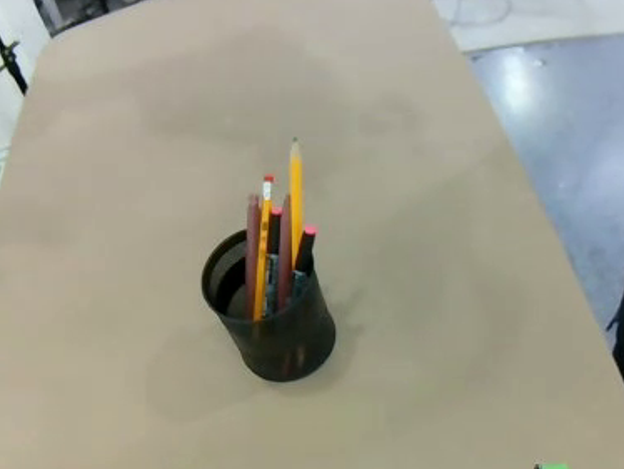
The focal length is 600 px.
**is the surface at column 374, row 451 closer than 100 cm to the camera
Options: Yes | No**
Yes

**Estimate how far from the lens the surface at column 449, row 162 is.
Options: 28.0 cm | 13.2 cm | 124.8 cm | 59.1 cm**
59.1 cm

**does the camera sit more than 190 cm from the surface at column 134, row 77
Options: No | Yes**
No

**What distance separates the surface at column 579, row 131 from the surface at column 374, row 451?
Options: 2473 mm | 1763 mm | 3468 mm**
1763 mm

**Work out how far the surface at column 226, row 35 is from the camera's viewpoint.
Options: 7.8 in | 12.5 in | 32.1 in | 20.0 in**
32.1 in

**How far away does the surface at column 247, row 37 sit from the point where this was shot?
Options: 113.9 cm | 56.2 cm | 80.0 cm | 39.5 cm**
80.0 cm

